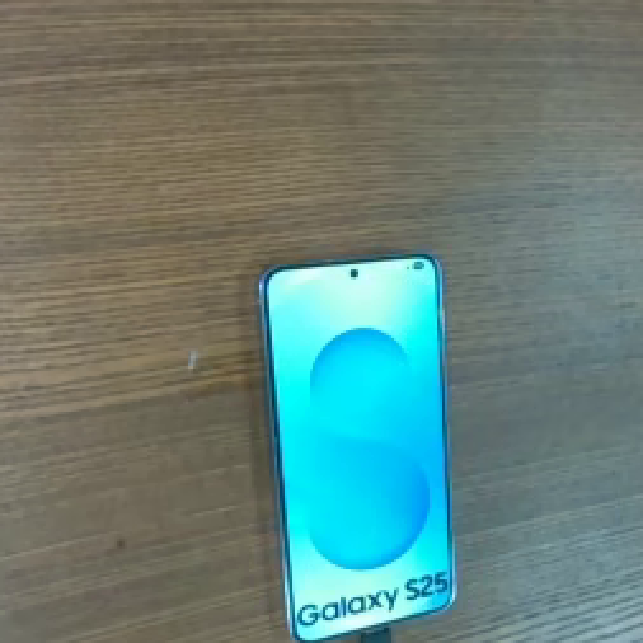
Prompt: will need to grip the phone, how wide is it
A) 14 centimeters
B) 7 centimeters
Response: B

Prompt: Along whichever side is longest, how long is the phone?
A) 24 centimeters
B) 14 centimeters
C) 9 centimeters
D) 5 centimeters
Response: B

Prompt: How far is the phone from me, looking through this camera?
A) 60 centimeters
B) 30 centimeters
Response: B

